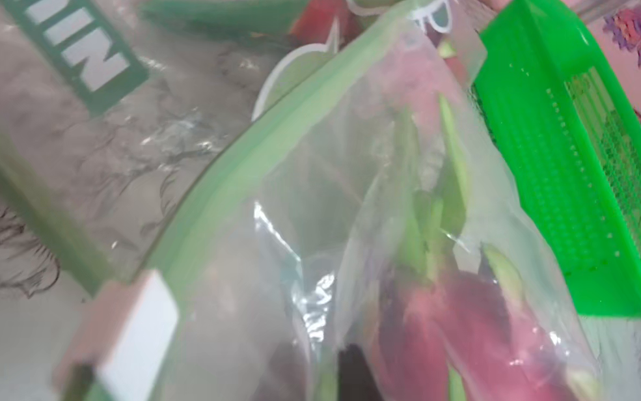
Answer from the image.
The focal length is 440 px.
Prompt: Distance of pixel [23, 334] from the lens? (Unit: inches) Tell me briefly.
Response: It's 7.0 inches away.

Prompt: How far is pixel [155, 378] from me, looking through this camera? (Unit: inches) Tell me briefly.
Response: Maybe 3.0 inches.

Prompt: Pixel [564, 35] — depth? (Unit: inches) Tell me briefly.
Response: Its depth is about 23.2 inches.

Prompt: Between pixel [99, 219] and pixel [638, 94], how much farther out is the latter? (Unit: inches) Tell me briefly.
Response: Just about 21.3 inches.

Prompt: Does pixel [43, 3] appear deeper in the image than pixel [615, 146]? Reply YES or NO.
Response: NO

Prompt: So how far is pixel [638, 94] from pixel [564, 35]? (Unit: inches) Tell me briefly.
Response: About 10.3 inches.

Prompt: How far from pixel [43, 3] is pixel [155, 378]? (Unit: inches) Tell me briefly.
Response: I get 5.3 inches.

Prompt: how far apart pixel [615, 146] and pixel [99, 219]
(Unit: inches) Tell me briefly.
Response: About 25.2 inches apart.

